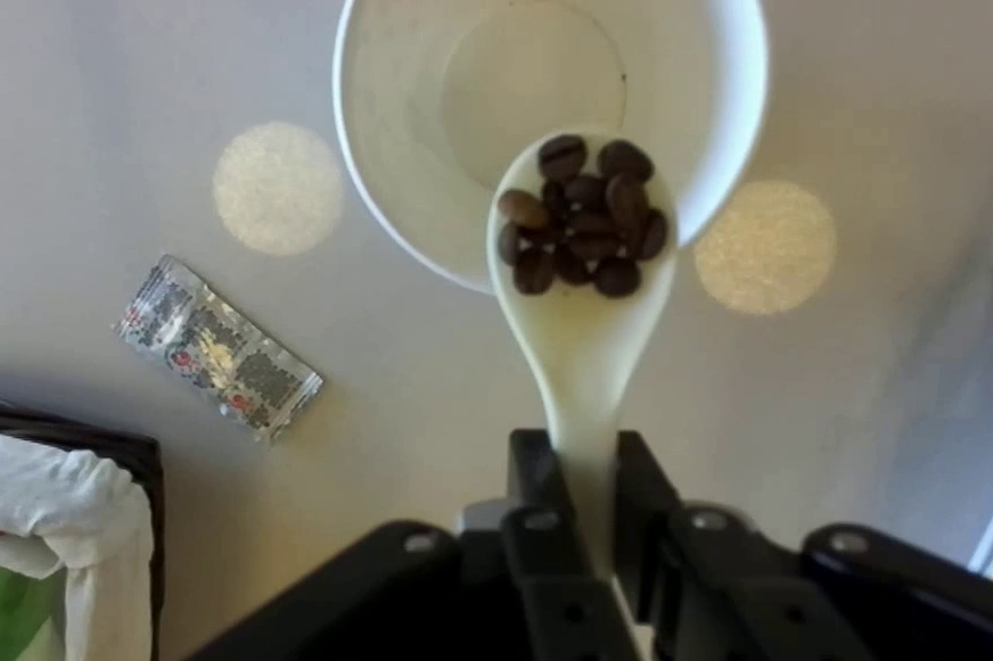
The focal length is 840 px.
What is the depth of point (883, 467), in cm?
30.9
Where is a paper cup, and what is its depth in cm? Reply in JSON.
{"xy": [530, 90], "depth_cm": 27.1}
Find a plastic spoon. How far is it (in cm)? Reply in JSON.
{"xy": [582, 352], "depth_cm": 15.7}
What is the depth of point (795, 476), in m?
0.313
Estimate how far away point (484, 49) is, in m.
0.269
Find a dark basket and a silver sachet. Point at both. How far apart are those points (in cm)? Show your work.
Dark basket: at (137, 449), depth ≈ 30.9 cm
Silver sachet: at (222, 352), depth ≈ 31.2 cm
Gap across the image ≈ 4.8 cm
Depth gap = 31.2 - 30.9 = 0.3 cm
Distance = √(gap across the image² + depth gap²) = √(4.8² + 0.3²) = 4.8 cm
